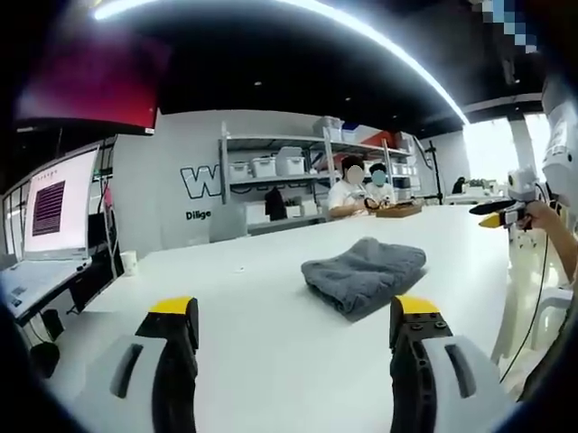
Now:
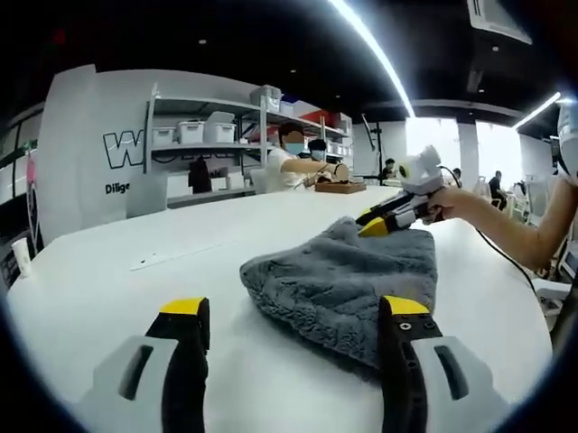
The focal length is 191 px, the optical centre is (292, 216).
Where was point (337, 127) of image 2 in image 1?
[399, 147]
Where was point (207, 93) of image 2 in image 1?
[273, 130]
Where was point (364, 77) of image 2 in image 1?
[413, 93]
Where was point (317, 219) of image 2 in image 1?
hidden
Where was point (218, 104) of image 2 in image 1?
[284, 139]
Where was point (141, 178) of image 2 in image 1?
[221, 208]
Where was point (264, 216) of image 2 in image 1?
[326, 241]
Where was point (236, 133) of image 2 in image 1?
[305, 164]
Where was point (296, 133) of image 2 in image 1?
[357, 163]
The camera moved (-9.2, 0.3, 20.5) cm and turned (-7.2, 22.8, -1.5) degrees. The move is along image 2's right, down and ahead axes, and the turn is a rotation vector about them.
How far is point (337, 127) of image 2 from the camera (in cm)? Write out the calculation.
In image 1: (399, 147)
Lens distortion: too large to triangulate
Estimated depth ≈ 454.3 cm
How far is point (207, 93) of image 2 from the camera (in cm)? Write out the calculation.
In image 1: (273, 130)
Lens distortion: too large to triangulate
Estimated depth ≈ 231.4 cm
